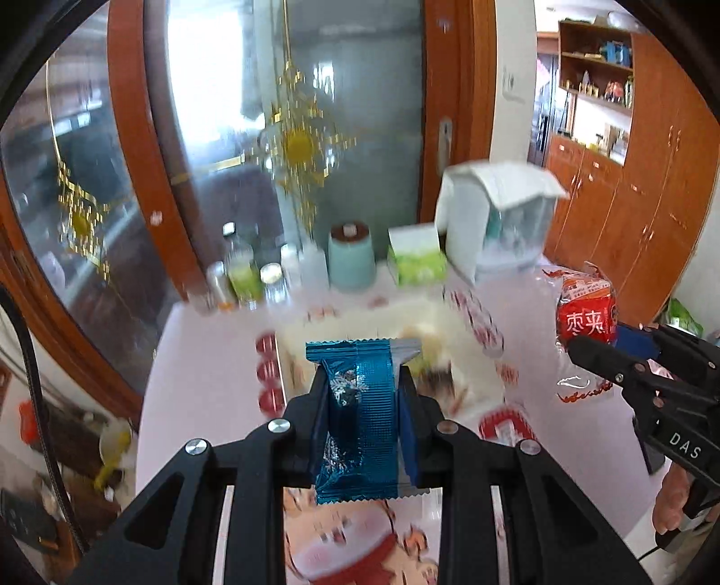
**Estimate how far from the lens the spot at x=314, y=260 is. In inches, please.**
The spot at x=314, y=260 lies at roughly 24 inches from the camera.

**does the spot at x=353, y=110 sit further than 50 inches away from the lens
True or false?**
False.

**If I'm looking through this camera, how far away is the spot at x=353, y=223, in inches?**
The z-distance from the camera to the spot at x=353, y=223 is 24 inches.

**Checking: how far is the spot at x=195, y=171 from my camera right now, in inches?**
The range from the camera to the spot at x=195, y=171 is 19 inches.

**How far apart, point to point, are the spot at x=547, y=413 and the spot at x=371, y=164, in inches?**
In the real scene, the spot at x=547, y=413 and the spot at x=371, y=164 are separated by 26 inches, point to point.

**How far off is the spot at x=547, y=413 from whoever took this picture, in inches?**
The camera depth at the spot at x=547, y=413 is 16 inches.

**Pick the farther one: the spot at x=371, y=164 or the spot at x=404, y=434.**
Ranking the spot at x=371, y=164 and the spot at x=404, y=434 by depth, the farther comes out as the spot at x=371, y=164.

